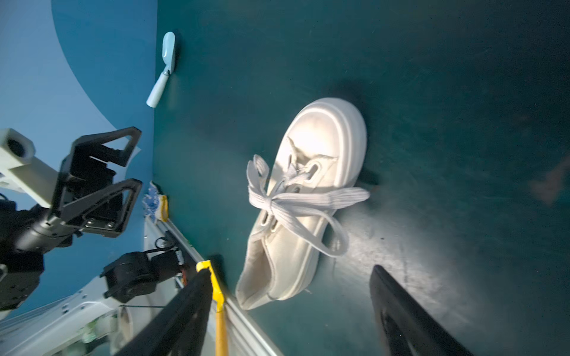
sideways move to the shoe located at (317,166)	Right 1.3 inches.
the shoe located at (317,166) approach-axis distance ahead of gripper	4.8 inches.
